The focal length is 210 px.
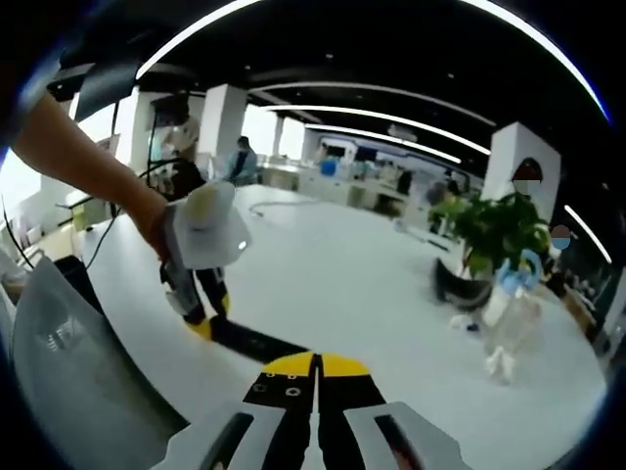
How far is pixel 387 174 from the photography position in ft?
11.84

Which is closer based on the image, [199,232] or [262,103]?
[199,232]

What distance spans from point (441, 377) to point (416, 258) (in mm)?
461

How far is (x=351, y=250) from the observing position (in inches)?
23.66

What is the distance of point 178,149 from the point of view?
1.91m

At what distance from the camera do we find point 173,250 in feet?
0.54

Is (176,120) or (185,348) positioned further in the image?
(176,120)

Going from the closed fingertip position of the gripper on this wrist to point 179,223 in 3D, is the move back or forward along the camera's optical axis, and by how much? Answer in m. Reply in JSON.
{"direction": "forward", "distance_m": 0.021}

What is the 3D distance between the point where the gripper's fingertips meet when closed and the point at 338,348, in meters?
0.17

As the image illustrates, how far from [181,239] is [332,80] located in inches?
160.37

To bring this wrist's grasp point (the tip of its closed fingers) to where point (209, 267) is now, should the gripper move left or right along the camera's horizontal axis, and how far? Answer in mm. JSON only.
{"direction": "left", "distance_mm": 105}

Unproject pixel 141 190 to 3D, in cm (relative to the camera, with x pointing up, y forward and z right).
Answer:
(6.3, 14.6, -17.1)

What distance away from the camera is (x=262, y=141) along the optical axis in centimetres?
451.4

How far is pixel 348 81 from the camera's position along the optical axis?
2676 millimetres

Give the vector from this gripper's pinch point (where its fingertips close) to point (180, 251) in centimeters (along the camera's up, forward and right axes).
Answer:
(5.7, 3.1, -13.1)

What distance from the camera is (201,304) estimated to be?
22.2 cm

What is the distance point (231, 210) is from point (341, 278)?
13.01 inches

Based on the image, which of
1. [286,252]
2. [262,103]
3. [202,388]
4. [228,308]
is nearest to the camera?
[202,388]

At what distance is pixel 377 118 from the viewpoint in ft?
14.03

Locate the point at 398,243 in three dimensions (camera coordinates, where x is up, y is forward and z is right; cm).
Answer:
(3.8, 74.0, 32.2)

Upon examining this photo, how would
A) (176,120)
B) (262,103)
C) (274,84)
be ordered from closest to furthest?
(176,120) → (274,84) → (262,103)

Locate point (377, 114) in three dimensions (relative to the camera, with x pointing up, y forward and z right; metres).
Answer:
(3.147, 3.745, 1.432)

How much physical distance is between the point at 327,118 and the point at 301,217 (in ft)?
16.83

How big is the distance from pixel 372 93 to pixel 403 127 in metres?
1.63

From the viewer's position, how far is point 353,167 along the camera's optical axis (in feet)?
11.14

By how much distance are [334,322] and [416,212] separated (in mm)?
2540

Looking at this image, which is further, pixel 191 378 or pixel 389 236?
pixel 389 236
